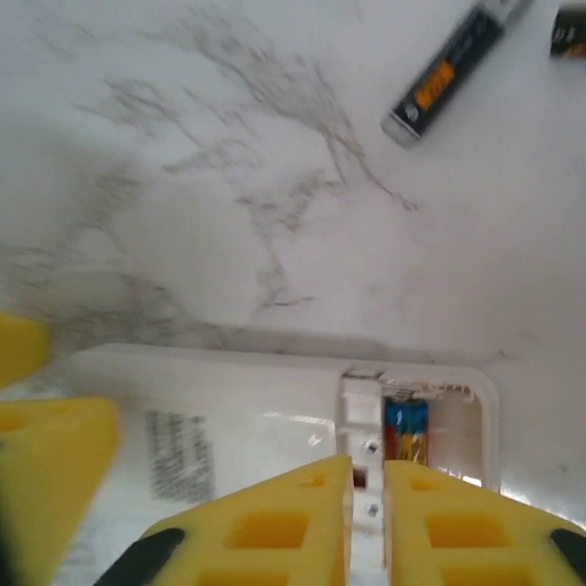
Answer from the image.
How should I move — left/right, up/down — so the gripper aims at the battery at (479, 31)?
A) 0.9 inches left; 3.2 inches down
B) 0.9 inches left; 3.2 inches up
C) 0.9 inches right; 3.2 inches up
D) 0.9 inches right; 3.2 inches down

C

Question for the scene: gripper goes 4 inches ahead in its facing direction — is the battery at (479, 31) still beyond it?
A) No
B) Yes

A

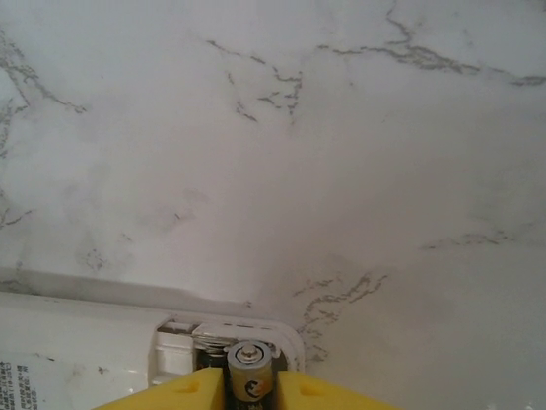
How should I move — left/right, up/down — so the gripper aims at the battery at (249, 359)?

0.0 inches left; 0.5 inches up

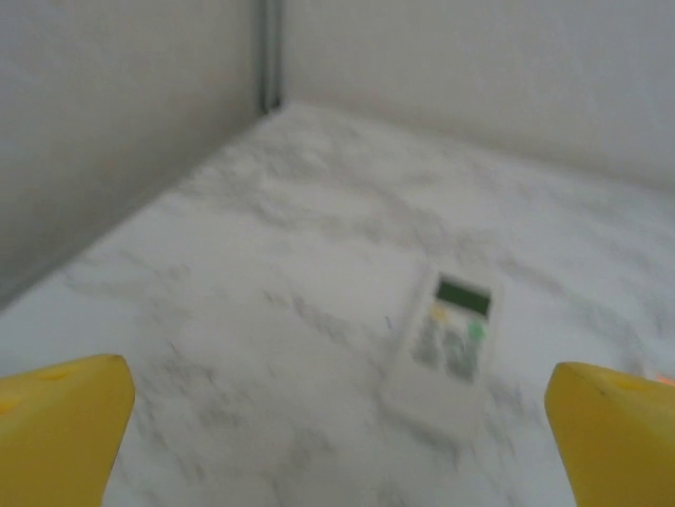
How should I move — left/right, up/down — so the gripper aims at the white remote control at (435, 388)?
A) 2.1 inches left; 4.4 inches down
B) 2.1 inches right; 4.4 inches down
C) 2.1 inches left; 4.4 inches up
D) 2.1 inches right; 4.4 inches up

B

